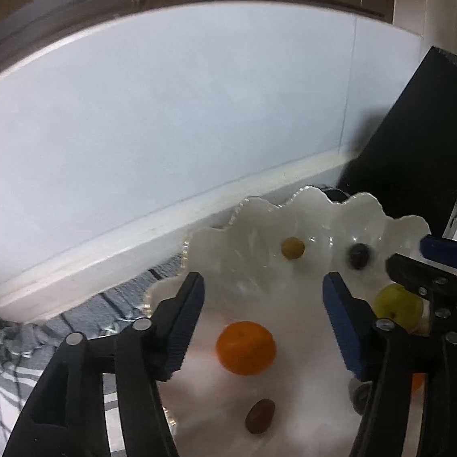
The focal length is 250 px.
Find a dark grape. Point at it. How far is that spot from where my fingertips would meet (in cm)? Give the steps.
Where the fingertips would meet: at (263, 278), depth: about 13.1 cm
Dark grape: at (359, 256), depth: about 23.3 cm
Ahead = object depth - fingertip depth = 23.3 - 13.1 = 10.2 cm
Right of the fingertips: about 9.6 cm
Down from the fingertips: about 0.8 cm
Straight-line distance = sqrt(ahead^2 + right^2 + down^2) = sqrt(10.2^2 + 9.6^2 + 0.8^2) = 14.0 cm
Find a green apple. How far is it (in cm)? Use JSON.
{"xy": [398, 304], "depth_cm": 17.7}
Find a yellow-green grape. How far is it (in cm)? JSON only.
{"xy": [293, 248], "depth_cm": 24.6}
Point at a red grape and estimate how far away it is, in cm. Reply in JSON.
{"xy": [260, 416], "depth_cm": 14.0}
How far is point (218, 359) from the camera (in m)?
0.164
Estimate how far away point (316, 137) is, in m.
0.301
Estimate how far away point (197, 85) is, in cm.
18.5
